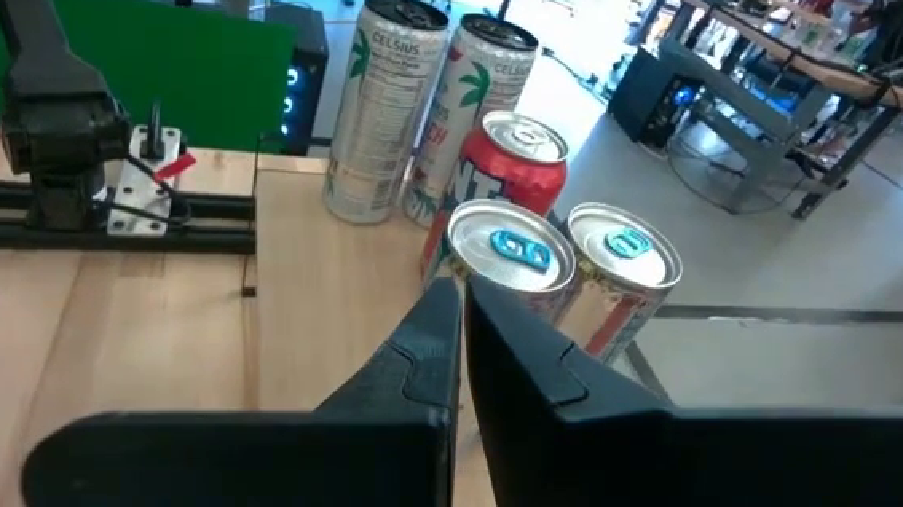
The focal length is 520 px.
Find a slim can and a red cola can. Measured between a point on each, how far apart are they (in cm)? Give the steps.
Slim can: at (399, 40), depth: about 30.3 cm
Red cola can: at (512, 160), depth: about 28.6 cm
Difference across the image: about 9.5 cm
Depth difference = 30.3 - 28.6 = 1.7 cm
Distance = sqrt(difference across the image^2 + depth difference^2) = sqrt(9.5^2 + 1.7^2) = 9.7 cm
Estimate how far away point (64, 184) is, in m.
0.446
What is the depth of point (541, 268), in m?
0.193
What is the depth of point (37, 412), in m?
0.365
